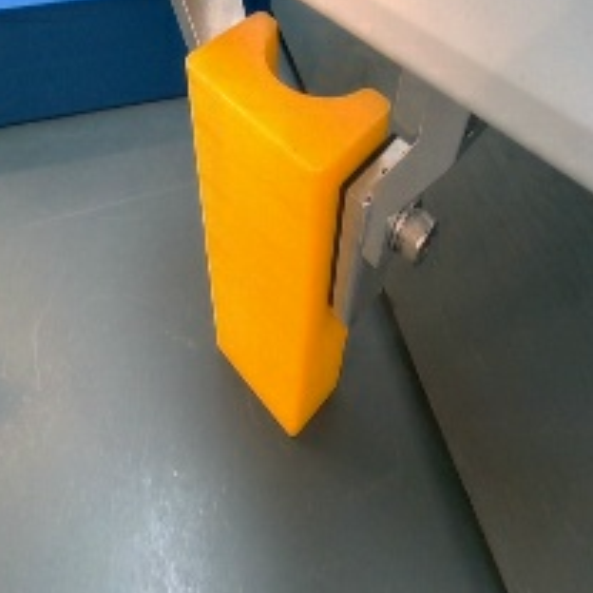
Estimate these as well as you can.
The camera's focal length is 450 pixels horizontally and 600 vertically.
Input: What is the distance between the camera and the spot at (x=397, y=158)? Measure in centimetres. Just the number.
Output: 11.0
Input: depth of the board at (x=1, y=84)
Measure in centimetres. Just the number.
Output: 23.7
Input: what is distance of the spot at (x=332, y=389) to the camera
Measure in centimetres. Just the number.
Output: 18.4
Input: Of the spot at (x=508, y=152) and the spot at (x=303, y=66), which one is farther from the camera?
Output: spot at (x=303, y=66)
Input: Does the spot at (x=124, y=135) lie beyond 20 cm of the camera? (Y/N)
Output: Y
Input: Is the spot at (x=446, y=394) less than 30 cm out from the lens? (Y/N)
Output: Y
